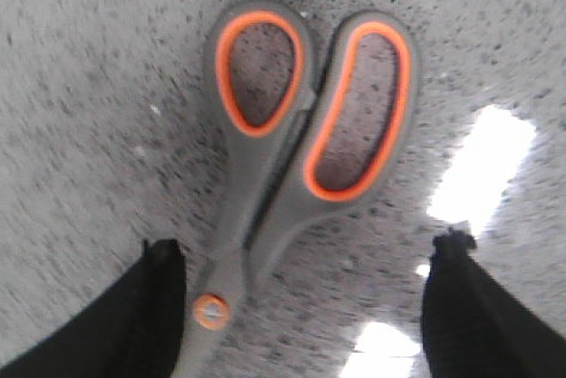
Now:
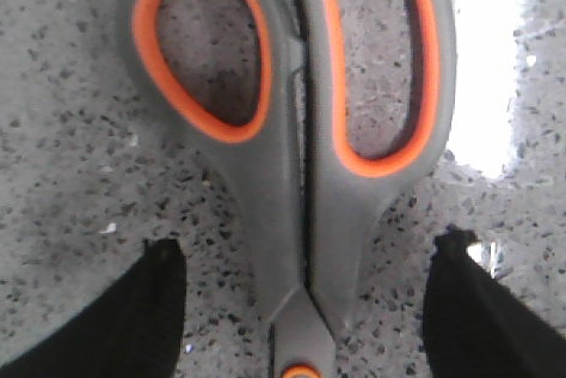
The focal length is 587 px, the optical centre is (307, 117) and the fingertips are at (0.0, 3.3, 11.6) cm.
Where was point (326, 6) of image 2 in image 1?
[340, 82]
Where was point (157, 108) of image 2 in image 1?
[207, 91]
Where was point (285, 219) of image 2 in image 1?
[252, 198]
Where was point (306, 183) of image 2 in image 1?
[275, 184]
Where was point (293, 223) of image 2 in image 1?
[257, 203]
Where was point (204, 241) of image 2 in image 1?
[193, 189]
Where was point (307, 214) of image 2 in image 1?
[266, 203]
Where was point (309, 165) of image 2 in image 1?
[283, 174]
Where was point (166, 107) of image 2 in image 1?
[213, 93]
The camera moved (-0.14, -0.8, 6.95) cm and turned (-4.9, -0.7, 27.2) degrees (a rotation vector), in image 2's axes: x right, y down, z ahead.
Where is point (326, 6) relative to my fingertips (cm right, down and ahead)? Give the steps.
Match in image 1: (340, 82)
Lens distortion: small
Without the rotation = (340, 82) rotated by (4.9, 0.7, -27.2) degrees = (316, 20)
Parallax in y = 20 - 6 = 14 px
Pixels from centre = 20 - 117 = -97 px
Depth = (focal length * move down - pixels from centre * move ahead) / parallax = (587 * (-0.8) - (-97) * 6.95) / 14 = (-469.6 - (-674.15)) / 14 = 204.55 / 14 = 14.6 cm
Right of the camera = (x - centre x) * depth / focal length = (326 - 307) * 14.6 / 587 = 0.5 cm
Down from the camera = (y - centre y) * depth / focal length = (6 - 117) * 14.6 / 587 = -2.8 cm
From the fingertips = (right, down, depth) - fingertips = (0.5, -2.8, 14.6) - (0.0, 3.3, 11.6) = (0.5, -6.1, 3.0) cm
Between the fingers? no
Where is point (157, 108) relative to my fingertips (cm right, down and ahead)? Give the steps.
Match in image 1: (207, 91)
Lens distortion: small
Without the rotation = (207, 91) rotated by (4.9, 0.7, -27.2) degrees = (201, 90)
Parallax in x = 201 - 157 = 44 px
Pixels from centre = 201 - 307 = -106 px
Depth = (focal length * move right - pixels from centre * move ahead) / parallax = (587 * (-0.14) - (-106) * 6.95) / 44 = (-82.18 - (-736.7)) / 44 = 654.52 / 44 = 14.9 cm
Right of the camera = (x - centre x) * depth / focal length = (157 - 307) * 14.9 / 587 = -3.8 cm
Down from the camera = (y - centre y) * depth / focal length = (108 - 117) * 14.9 / 587 = -0.2 cm
From the fingertips = (right, down, depth) - fingertips = (-3.8, -0.2, 14.9) - (0.0, 3.3, 11.6) = (-3.8, -3.5, 3.3) cm
Between the fingers? no
